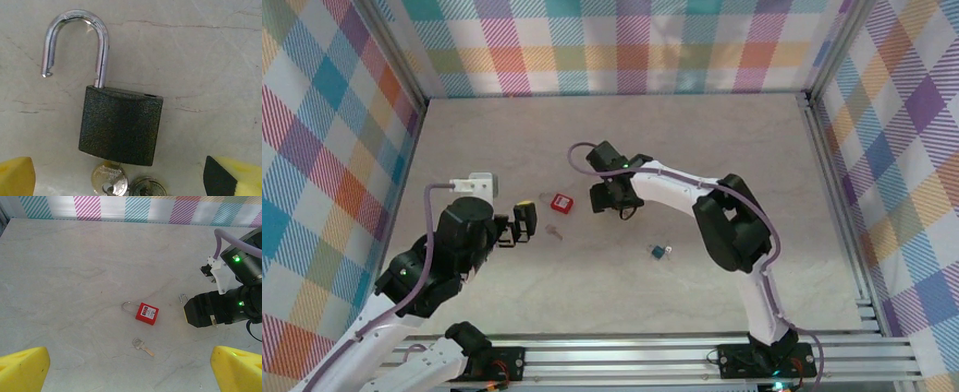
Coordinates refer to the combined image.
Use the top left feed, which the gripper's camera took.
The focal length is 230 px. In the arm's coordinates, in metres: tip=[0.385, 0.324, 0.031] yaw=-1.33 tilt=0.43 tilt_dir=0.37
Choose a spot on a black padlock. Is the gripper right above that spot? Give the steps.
Black padlock: at (119, 124)
Going straight down, the gripper lands at: (119, 166)
Gap right in the picture ≈ 0.000 m
Gap up in the picture ≈ 0.017 m
Picture right, in the arm's axes = (cos(yaw), sin(yaw)) = (cos(-1.33), sin(-1.33)) = (0.238, -0.971)
Picture up, in the arm's axes = (-sin(yaw), cos(yaw)) = (0.971, 0.238)
Move = gap right × picture right + gap up × picture up = 0.000 × (0.238, -0.971) + 0.017 × (0.971, 0.238) = (0.017, 0.004) m
Goal = tip + move = (0.385, 0.324) + (0.017, 0.004) = (0.402, 0.328) m
Distance to move = √(0.017² + 0.004²) = 0.017 m
Lined up (within 0.02 m)? 0.017 < 0.02, so yes
